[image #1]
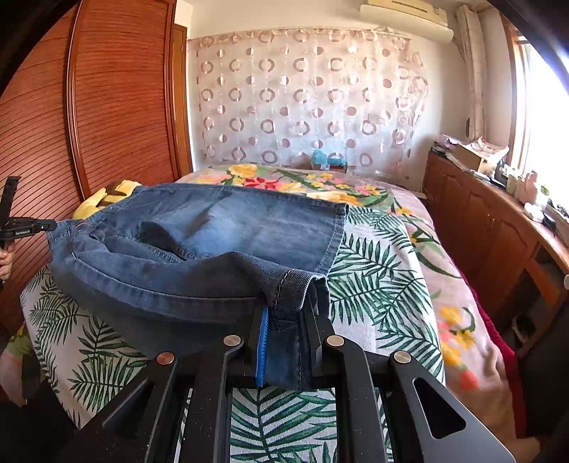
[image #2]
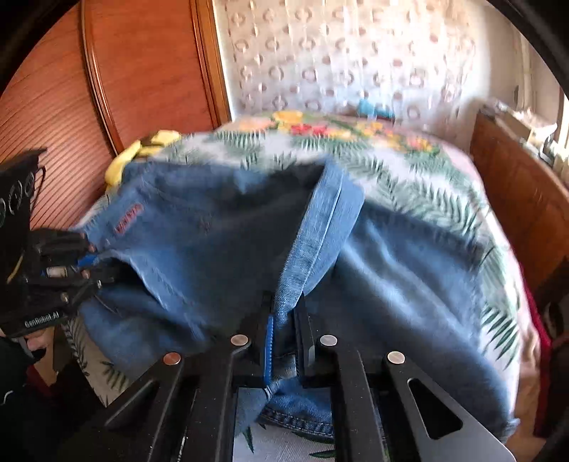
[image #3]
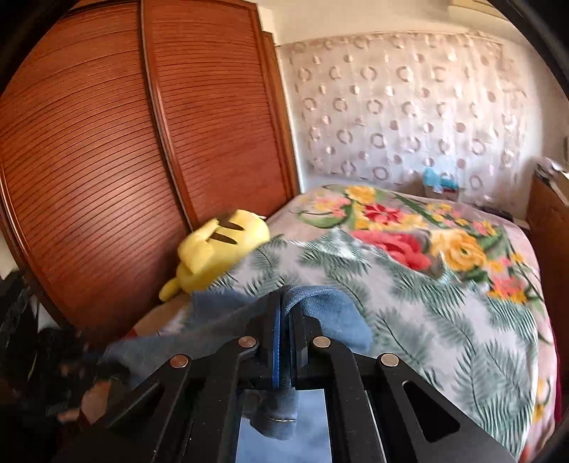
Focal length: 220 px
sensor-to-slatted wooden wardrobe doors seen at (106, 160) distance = 50.4 centimeters.
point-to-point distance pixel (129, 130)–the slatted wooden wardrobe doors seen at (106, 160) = 13.1 centimeters.
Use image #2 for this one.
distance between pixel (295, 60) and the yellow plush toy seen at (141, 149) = 157.8 centimeters.
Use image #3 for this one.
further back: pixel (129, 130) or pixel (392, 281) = Pixel (129, 130).
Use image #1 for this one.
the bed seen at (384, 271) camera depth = 32.4 centimeters.
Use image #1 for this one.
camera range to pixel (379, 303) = 27.4 centimeters.
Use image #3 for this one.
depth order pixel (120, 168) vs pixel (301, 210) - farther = Pixel (301, 210).
